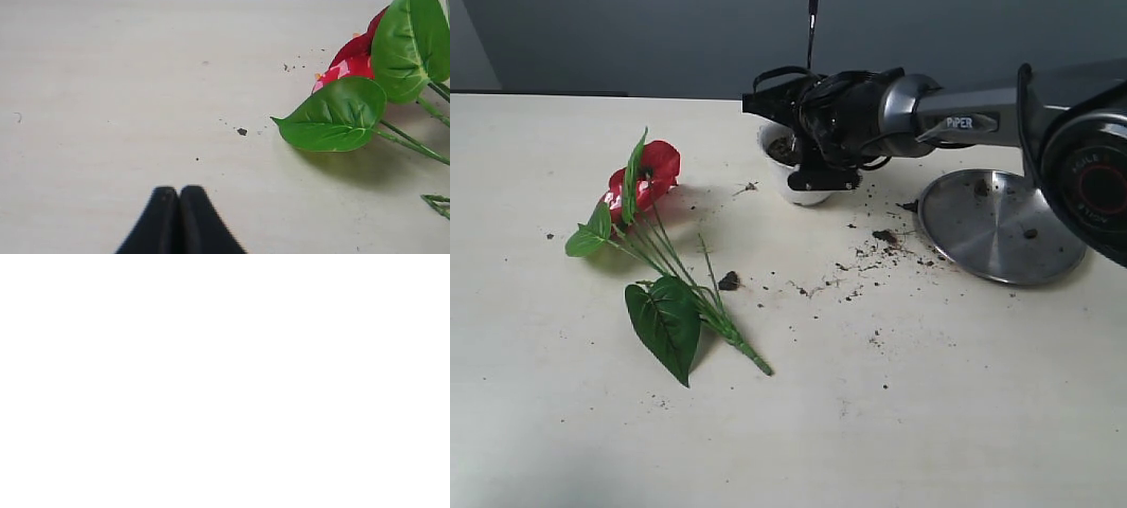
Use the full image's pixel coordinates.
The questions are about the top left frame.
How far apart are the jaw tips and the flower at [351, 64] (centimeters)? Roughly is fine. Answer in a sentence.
The gap is 30 cm.

